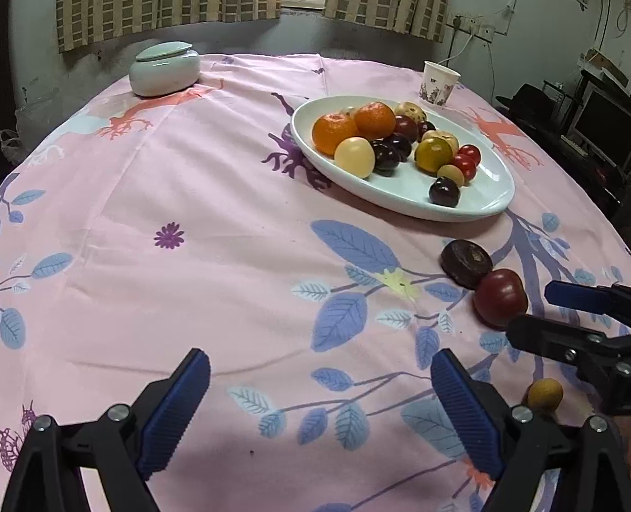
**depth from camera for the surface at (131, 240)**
207 millimeters.

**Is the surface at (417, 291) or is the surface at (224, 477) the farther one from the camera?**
The surface at (417, 291).

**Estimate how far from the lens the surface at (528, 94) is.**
954 millimeters.

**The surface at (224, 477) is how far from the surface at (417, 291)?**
170 millimeters.

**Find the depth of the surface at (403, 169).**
306 millimeters.

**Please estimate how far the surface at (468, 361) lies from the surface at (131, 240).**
258 millimeters.

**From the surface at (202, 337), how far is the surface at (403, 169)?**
256 millimeters.

